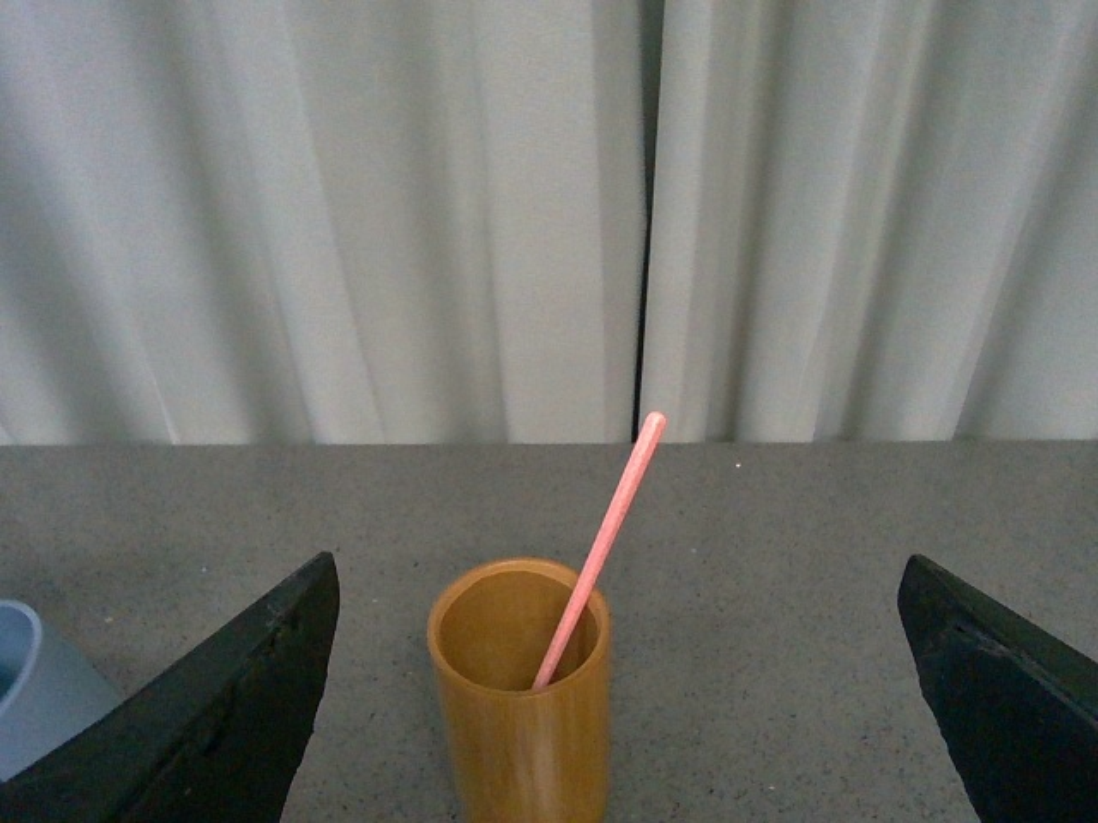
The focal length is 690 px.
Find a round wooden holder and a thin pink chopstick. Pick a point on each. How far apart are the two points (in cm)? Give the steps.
Round wooden holder: at (517, 739), depth ~ 28.4 cm
Thin pink chopstick: at (601, 540), depth ~ 30.7 cm
Offset across the image ~ 8.7 cm
Depth offset = 30.7 - 28.4 = 2.3 cm
Straight-line distance = sqrt(offset across the image**2 + depth offset**2) = sqrt(8.7**2 + 2.3**2) = 9.0 cm
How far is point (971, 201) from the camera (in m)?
0.549
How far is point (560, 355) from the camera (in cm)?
62.3
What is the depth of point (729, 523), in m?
0.562
